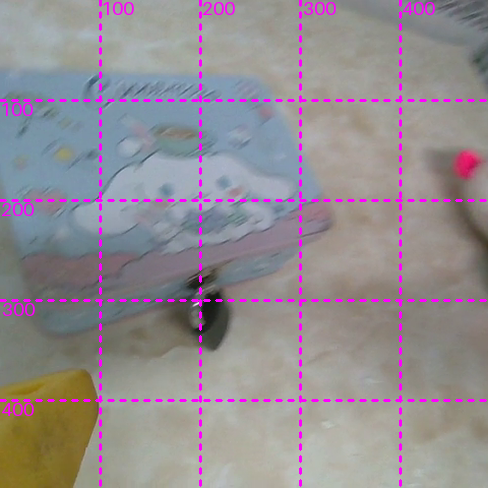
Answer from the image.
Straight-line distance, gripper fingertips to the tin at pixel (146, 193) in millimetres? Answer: Roughly 152 millimetres.
